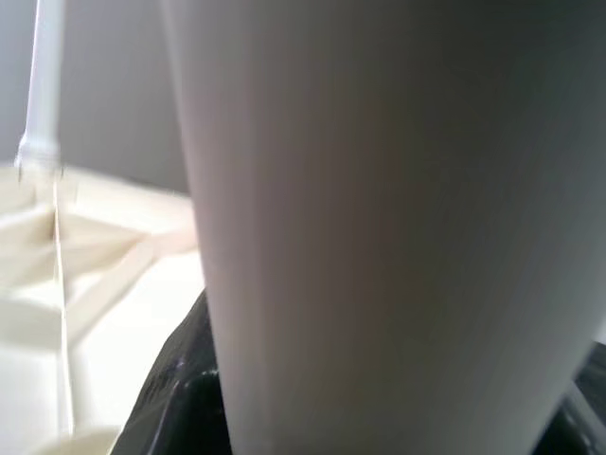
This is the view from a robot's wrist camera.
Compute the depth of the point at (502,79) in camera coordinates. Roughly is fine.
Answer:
It's roughly 2 inches from the lens.
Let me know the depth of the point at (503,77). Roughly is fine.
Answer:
Looks like 2 inches.
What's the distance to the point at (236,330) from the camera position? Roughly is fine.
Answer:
Depth: 3 inches.
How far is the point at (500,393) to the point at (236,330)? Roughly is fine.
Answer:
My estimate is 2 inches.
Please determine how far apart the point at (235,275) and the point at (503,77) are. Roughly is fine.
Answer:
roughly 2 inches
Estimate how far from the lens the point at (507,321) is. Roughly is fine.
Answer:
Close to 2 inches.
